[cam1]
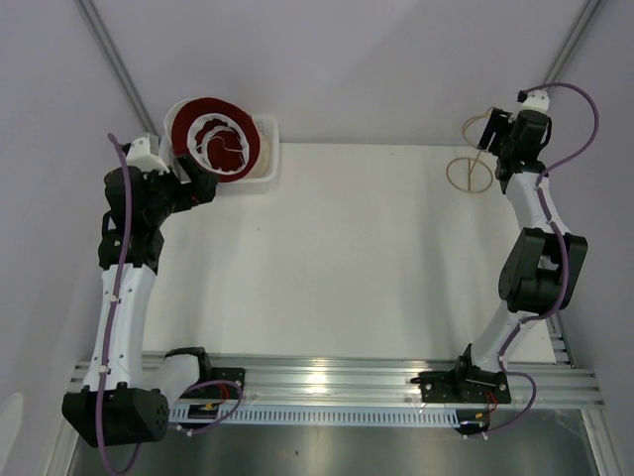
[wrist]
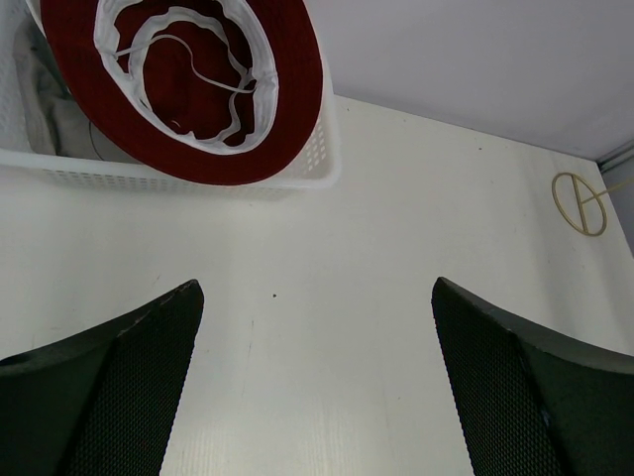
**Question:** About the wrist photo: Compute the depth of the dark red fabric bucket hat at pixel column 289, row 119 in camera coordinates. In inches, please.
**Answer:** 16.2 inches

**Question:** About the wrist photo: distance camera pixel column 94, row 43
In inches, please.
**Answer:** 13.8 inches

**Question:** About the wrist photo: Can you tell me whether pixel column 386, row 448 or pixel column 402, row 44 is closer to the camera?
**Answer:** Pixel column 386, row 448

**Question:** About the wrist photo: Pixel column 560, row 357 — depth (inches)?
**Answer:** 2.9 inches

